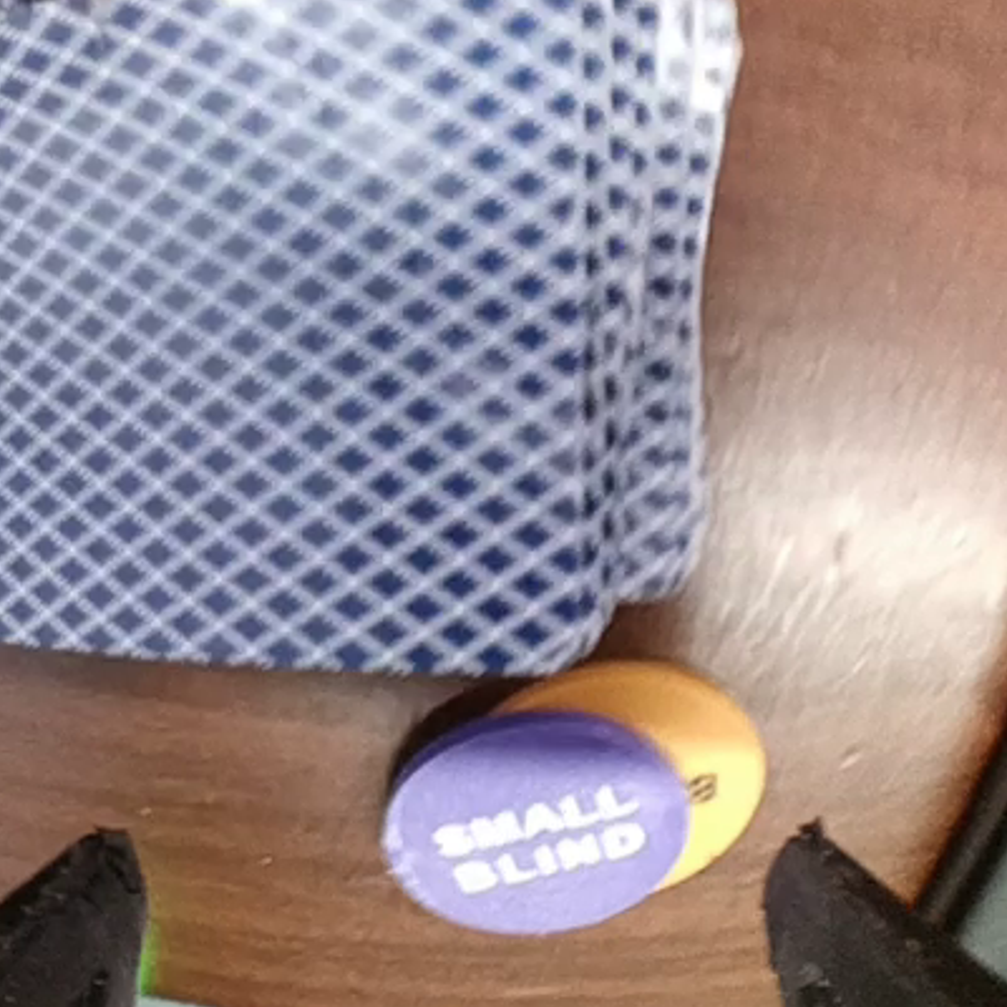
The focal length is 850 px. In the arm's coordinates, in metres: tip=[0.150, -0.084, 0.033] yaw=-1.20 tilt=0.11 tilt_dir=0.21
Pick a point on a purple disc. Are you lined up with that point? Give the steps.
Purple disc: at (537, 821)
Going straight down, the gripper lands at: (453, 774)
Offset right in the image ≈ 0.013 m
Offset up in the image ≈ -0.009 m
Image right, in the arm's axes = (cos(yaw), sin(yaw)) = (cos(-1.20), sin(-1.20)) = (0.362, -0.932)
Image up, in the arm's axes = (-sin(yaw), cos(yaw)) = (0.932, 0.362)
Move = offset right × image right + offset up × image up = 0.013 × (0.362, -0.932) + (-0.009) × (0.932, 0.362) = (-0.004, -0.015) m
New position = tip + move = (0.150, -0.084) + (-0.004, -0.015) = (0.146, -0.099) m
Distance to move = √((-0.004)² + (-0.015)²) = 0.016 m
Lined up (within 0.02 m)? 0.016 < 0.02, so yes
